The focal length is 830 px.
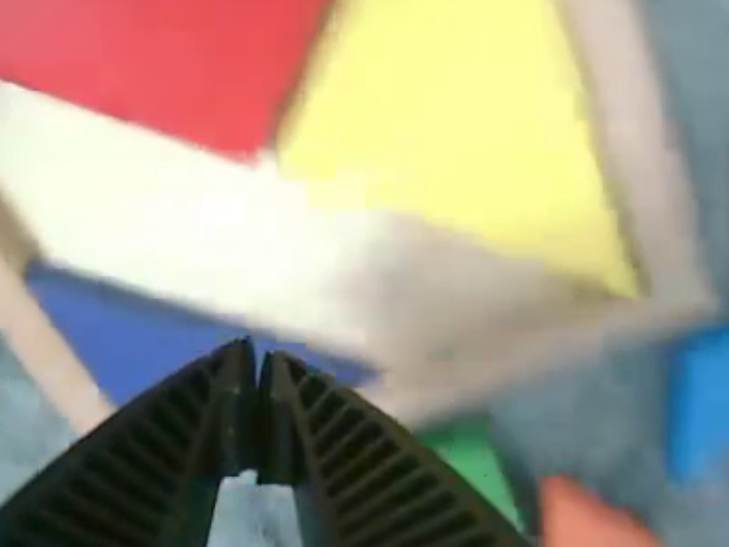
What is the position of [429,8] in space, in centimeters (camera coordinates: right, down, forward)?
(1.1, -4.3, 13.6)

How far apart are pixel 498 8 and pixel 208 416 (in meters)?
0.080

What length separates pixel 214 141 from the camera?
0.466 feet

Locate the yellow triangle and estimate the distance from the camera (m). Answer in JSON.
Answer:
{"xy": [453, 110], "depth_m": 0.144}

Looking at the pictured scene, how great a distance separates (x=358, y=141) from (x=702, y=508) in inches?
4.74

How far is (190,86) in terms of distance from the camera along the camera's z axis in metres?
0.137

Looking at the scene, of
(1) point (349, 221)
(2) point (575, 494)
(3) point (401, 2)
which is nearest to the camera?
(3) point (401, 2)

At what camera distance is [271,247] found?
0.157 m

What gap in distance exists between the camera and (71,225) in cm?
15.3

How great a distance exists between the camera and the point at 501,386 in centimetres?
17.7

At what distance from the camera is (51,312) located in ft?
0.510

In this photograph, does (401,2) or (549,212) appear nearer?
(401,2)

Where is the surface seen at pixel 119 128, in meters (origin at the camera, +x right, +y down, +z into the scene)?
(-0.043, -0.026, 0.145)

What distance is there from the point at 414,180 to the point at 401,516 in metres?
0.070

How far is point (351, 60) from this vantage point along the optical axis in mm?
139

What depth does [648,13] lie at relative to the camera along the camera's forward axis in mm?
143

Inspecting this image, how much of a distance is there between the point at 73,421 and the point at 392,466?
8.8 centimetres

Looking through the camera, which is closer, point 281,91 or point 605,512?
point 281,91
